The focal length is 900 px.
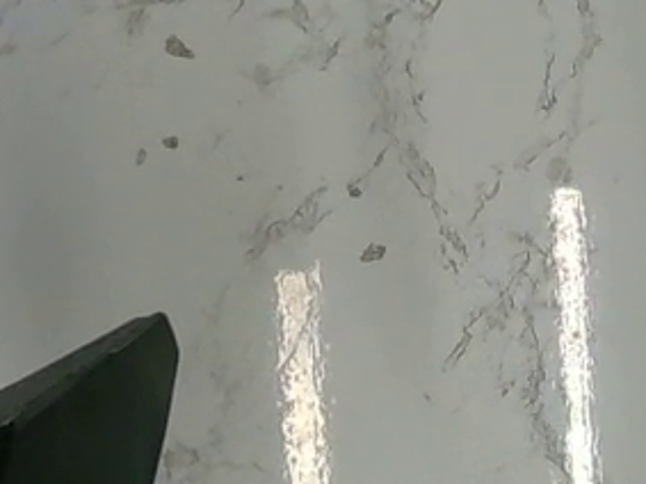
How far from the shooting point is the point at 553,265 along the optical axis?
37.6 cm

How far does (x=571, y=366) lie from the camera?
37.8 centimetres

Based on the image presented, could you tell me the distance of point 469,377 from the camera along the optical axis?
0.362 meters

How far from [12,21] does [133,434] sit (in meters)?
0.213

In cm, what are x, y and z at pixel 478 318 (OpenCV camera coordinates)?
(6.4, 3.1, 36.3)

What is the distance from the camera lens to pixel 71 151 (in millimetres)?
313

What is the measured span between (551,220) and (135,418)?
27.3 centimetres

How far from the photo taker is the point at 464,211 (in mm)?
362

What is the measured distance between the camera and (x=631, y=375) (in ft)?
1.276

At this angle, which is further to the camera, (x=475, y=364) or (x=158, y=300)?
(x=475, y=364)

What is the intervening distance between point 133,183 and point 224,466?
106 millimetres

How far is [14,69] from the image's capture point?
1.007 ft

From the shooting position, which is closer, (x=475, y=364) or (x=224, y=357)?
(x=224, y=357)

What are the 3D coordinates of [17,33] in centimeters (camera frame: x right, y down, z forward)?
(-10.0, -6.9, 30.7)

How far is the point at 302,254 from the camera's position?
0.339m

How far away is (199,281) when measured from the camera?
32.6 cm

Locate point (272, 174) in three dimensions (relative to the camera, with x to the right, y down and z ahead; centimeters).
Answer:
(-1.8, -2.5, 33.5)

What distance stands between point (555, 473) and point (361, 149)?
0.162m

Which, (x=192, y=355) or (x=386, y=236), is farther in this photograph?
(x=386, y=236)

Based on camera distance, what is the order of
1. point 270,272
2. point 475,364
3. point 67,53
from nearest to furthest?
point 67,53
point 270,272
point 475,364

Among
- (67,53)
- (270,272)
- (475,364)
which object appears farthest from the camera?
(475,364)

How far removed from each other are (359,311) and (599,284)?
0.372ft

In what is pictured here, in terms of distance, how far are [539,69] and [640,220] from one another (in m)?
0.083
